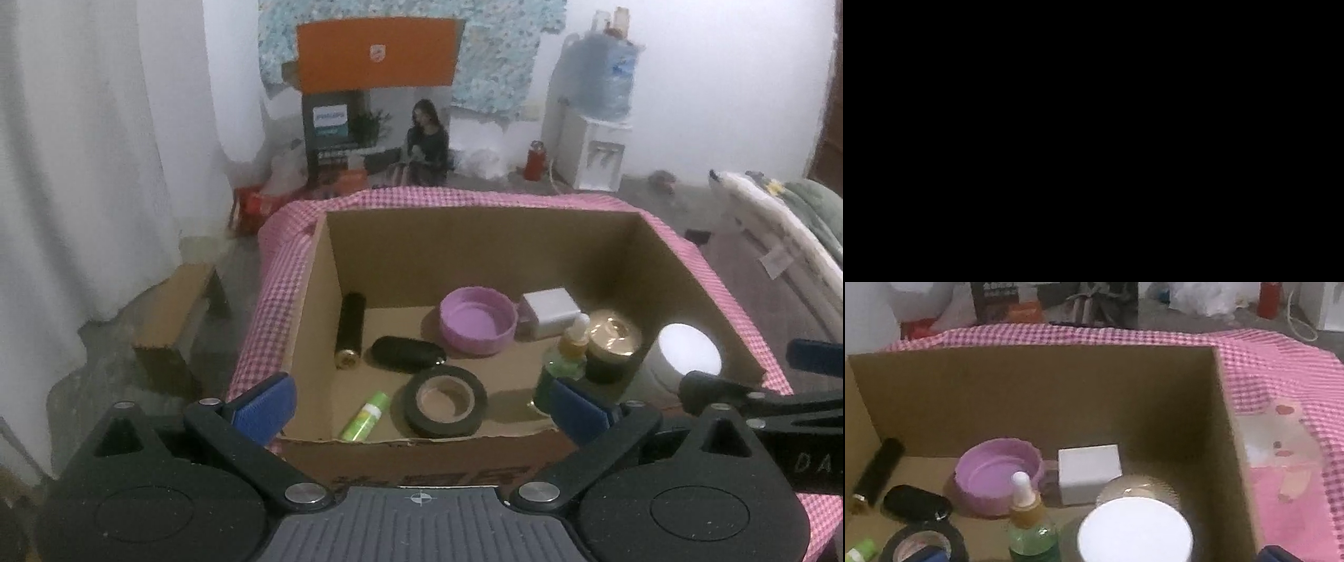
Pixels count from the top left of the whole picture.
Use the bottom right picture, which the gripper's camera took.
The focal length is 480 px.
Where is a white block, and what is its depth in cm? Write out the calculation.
Pixel: (1089, 473)
Edge pixels: (1057, 478), (1121, 472)
Apparent span = sqrt((1121 - 1057)^2 + (478 - 472)^2) = 64 px
Real span: about 4.7 cm
Depth = focal length * real span / apparent span = 480 * 4.7 / 64 = 35.2 cm
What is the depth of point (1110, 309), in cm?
120.4
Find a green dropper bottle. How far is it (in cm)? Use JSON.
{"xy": [1034, 545], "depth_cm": 25.8}
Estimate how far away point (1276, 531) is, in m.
0.334
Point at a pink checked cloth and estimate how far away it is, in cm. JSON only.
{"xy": [1319, 448], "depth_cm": 39.0}
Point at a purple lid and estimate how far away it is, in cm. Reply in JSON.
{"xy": [997, 477], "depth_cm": 37.1}
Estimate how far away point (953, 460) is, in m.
0.406
